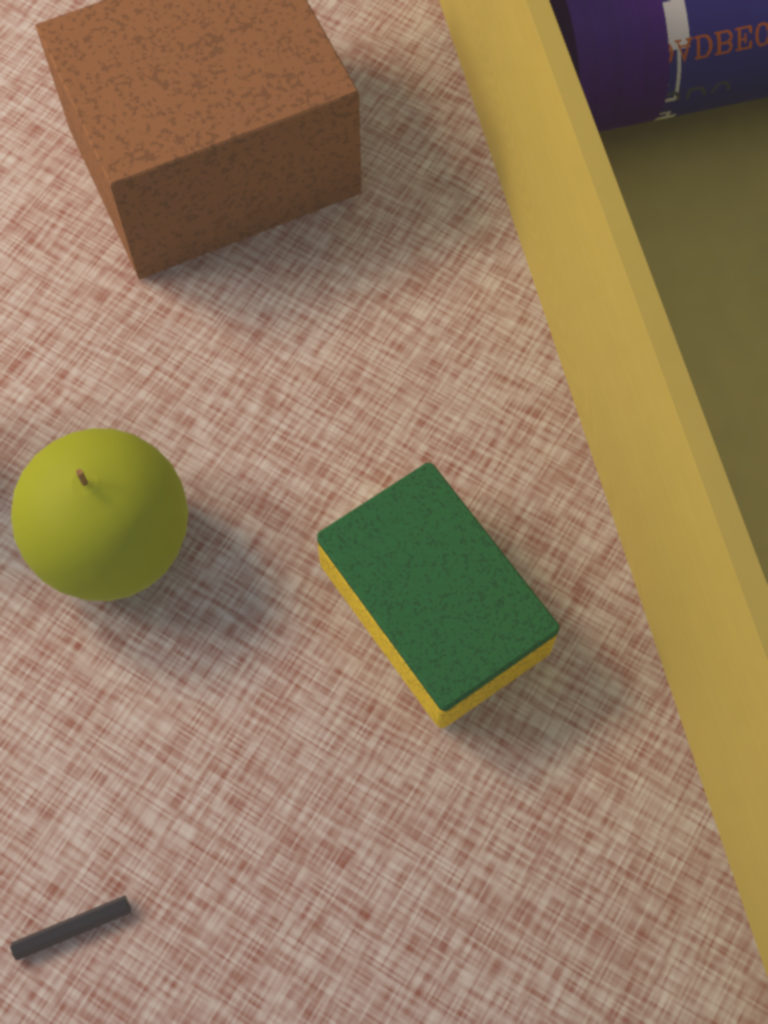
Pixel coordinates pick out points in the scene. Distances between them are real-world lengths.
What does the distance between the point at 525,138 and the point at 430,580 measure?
19.2 centimetres

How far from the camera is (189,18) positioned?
592 mm

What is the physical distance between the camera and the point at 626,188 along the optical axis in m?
0.642

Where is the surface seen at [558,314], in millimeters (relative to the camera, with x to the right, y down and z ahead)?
(74, -84, 596)

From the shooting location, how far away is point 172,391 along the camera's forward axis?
606 mm

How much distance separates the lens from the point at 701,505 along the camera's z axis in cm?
46.5

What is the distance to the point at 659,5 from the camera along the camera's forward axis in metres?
0.590

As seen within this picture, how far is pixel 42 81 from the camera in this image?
669 millimetres

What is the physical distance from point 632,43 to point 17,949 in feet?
1.437

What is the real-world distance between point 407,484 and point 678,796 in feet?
0.525

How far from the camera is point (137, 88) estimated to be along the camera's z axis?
22.78 inches

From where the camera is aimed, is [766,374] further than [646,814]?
Yes

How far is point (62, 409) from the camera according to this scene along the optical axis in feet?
1.978

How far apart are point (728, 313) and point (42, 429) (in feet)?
0.996

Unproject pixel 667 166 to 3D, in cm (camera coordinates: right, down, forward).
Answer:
(13.1, -16.0, 64.7)

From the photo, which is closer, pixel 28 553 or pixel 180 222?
pixel 28 553

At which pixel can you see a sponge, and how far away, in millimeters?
(436, 594), 535 millimeters

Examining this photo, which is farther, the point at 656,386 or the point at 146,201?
the point at 146,201
